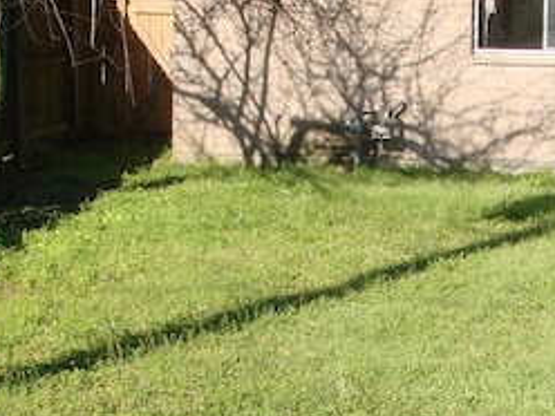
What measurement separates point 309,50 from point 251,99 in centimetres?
89

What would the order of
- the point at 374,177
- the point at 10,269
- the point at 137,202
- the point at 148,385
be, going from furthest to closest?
the point at 374,177 > the point at 137,202 > the point at 10,269 > the point at 148,385

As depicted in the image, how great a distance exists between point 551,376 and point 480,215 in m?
5.24

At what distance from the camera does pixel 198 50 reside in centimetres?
1592

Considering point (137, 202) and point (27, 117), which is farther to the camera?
point (27, 117)

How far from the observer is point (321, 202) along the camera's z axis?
12.3 m

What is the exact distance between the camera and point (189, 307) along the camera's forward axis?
26.4 ft

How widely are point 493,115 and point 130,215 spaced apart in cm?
563

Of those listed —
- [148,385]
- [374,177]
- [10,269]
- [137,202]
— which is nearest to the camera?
[148,385]

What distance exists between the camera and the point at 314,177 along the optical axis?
14438mm

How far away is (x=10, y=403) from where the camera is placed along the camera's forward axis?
620 cm

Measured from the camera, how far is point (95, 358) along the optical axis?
22.8ft

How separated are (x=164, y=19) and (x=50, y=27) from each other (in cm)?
321

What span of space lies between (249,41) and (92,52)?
11.2 ft

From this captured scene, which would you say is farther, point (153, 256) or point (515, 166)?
point (515, 166)

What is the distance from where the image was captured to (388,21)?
15448mm

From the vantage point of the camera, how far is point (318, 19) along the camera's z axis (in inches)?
565

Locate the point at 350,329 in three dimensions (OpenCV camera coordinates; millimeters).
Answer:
(403, 677, 7510)

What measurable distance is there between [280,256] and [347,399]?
11.7 feet

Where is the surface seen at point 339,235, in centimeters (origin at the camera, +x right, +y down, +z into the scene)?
(48, 22, 1052)

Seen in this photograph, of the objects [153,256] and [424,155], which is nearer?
[153,256]

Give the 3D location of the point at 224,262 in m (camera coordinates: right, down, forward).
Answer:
(-0.36, 0.38, 9.49)

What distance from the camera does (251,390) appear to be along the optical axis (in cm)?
632
